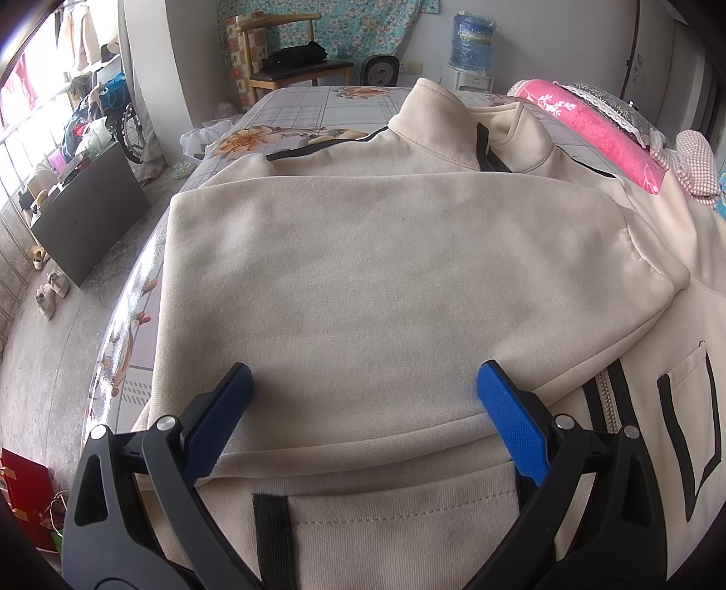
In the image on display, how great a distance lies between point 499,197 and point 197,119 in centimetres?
163.4

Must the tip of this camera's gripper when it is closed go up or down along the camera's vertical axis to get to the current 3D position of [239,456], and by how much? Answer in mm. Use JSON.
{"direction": "down", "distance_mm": 30}

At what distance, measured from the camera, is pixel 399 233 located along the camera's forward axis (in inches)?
6.40

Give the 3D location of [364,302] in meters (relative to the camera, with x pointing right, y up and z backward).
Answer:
(0.000, -0.006, -0.130)

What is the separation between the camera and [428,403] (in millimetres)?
100

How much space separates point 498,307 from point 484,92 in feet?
6.069

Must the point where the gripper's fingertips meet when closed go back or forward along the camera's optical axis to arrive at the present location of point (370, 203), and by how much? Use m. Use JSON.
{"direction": "forward", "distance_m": 0.046}

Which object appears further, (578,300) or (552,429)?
(578,300)

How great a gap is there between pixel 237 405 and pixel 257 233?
10.1 cm

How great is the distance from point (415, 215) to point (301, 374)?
0.393 ft

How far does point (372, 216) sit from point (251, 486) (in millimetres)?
160

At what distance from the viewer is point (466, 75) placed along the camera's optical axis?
1217 millimetres

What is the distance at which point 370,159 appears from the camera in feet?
0.712

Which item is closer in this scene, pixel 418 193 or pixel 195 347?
pixel 195 347

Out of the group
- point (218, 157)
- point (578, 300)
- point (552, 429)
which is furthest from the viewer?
point (218, 157)

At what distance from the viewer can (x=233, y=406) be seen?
8.8cm

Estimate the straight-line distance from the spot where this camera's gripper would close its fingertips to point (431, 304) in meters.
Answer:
0.042

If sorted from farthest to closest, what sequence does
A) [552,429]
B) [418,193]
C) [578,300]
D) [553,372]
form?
[418,193], [578,300], [553,372], [552,429]

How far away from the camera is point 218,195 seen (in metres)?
0.169

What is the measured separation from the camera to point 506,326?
0.396 ft

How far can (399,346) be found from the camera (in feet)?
0.382

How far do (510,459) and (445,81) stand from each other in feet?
6.553

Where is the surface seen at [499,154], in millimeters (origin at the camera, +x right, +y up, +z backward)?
(134, 134, -231)

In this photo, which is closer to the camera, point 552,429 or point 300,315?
point 552,429

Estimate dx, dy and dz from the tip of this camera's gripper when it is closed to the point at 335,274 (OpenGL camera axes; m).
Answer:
(-0.015, 0.042, -0.008)

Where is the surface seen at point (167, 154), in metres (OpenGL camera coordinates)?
(-1.168, 0.798, -1.196)

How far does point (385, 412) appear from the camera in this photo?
0.099 metres
